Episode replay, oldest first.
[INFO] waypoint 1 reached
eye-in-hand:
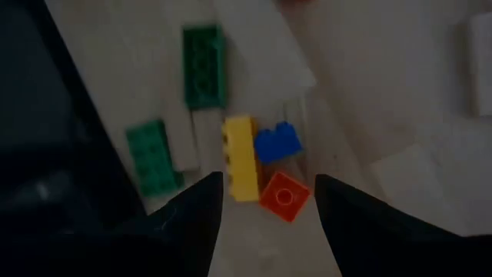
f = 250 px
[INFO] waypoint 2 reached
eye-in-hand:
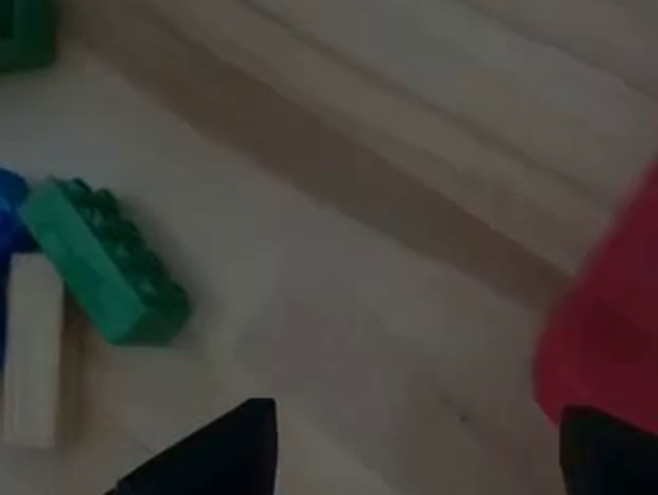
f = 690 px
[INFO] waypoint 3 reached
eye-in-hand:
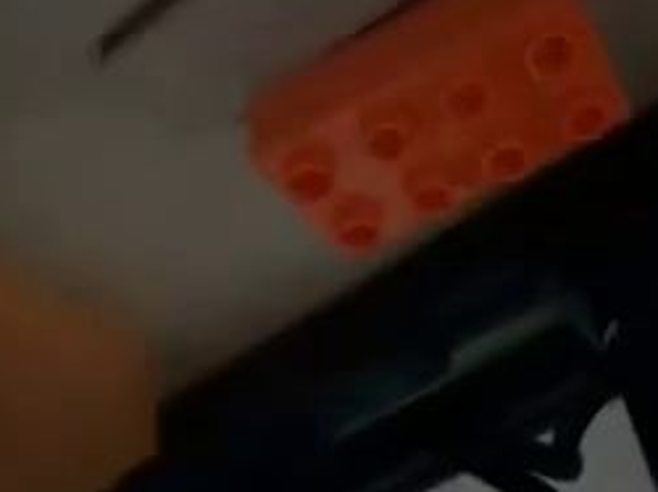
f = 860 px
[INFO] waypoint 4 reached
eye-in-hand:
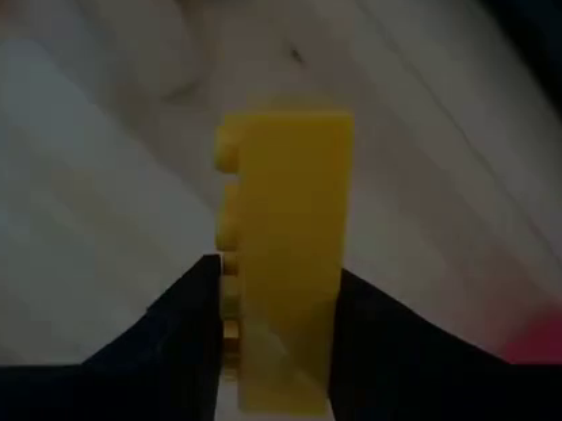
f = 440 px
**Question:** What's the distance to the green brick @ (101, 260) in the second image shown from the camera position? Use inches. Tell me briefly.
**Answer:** Its depth is about 9.2 inches.

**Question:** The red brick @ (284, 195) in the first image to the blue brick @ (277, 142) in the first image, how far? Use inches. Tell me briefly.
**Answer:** My estimate is 1.7 inches.

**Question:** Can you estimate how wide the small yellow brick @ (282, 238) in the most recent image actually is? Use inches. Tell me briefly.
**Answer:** It measures about 1.0 inches.

